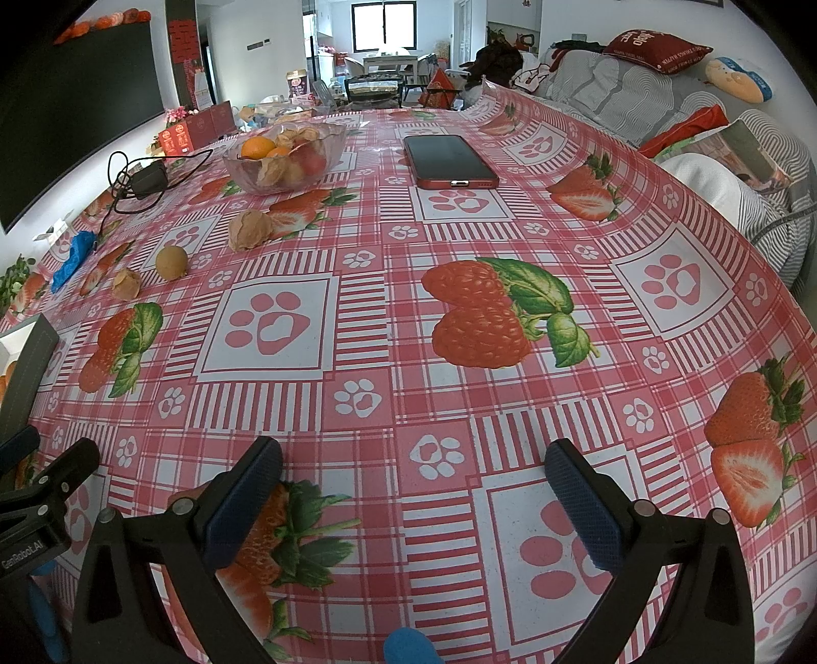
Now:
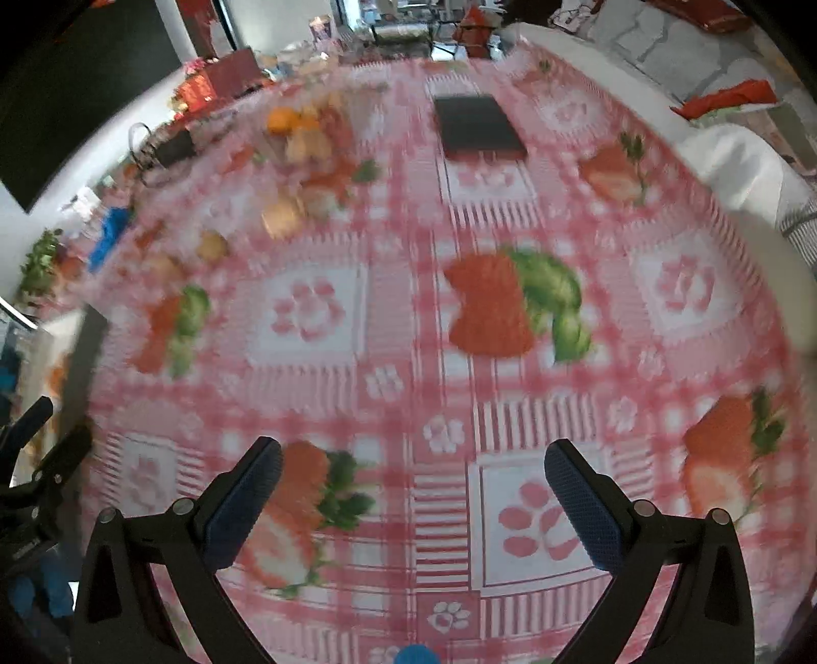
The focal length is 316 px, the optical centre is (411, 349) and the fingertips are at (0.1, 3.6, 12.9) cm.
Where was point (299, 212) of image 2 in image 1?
[267, 233]
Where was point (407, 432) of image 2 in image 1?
[390, 452]
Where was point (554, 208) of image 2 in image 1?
[531, 225]
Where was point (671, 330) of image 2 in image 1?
[667, 326]
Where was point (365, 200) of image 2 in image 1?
[336, 221]
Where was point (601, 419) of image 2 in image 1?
[618, 422]
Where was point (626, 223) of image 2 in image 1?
[604, 236]
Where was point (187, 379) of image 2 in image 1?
[128, 397]
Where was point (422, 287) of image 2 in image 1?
[399, 298]
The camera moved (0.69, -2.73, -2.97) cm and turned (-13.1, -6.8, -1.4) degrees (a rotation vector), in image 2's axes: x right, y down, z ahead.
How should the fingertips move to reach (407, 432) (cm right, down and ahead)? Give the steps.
Same point in image 1: (390, 452)
Lens distortion: small
With the camera's turn undone = (390, 452) rotated by (13.1, 6.8, 1.4) degrees = (426, 376)
Shift in y = 376 − 432 = -56 px
Pixels from centre = 376 − 349 = 27 px
Depth = (focal length × move down − pixels from centre × move ahead) ÷ shift = (316 × (-2.73) − 27 × (-2.97)) ÷ (-56) = (-862.68 − (-80.19)) ÷ (-56) = -782.49 ÷ (-56) = 14.0 cm
Right of the camera = (x − centre x) × depth ÷ focal length = (407 − 411) × 14.0 ÷ 316 = -0.2 cm
Down from the camera = (y − centre y) × depth ÷ focal length = (432 − 349) × 14.0 ÷ 316 = 3.7 cm
From the fingertips = (right, down, depth) − fingertips = (-0.2, 3.7, 14.0) − (0.1, 3.6, 12.9) = (-0.3, 0.1, 1.1) cm
Between the fingers? maybe
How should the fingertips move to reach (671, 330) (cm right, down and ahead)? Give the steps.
Same point in image 1: (667, 326)
Lens distortion: large, but it mostly cancels out here
With the camera's turn undone = (667, 326) rotated by (13.1, 6.8, 1.4) degrees = (752, 251)
Shift in x = 752 − 671 = 81 px
Pixels from centre = 752 − 411 = 341 px
Depth = (focal length × move right − pixels from centre × move ahead) ÷ shift = (316 × 0.69 − 341 × (-2.97)) ÷ 81 = (218.04 − (-1012.77)) ÷ 81 = 1230.81 ÷ 81 = 15.2 cm
Right of the camera ≈ 16.7 cm
Down from the camera ≈ -1.2 cm
From the fingertips = (right, down, depth) − fingertips = (16.7, -1.2, 15.2) − (0.1, 3.6, 12.9) = (16.6, -4.8, 2.3) cm
Between the fingers? no
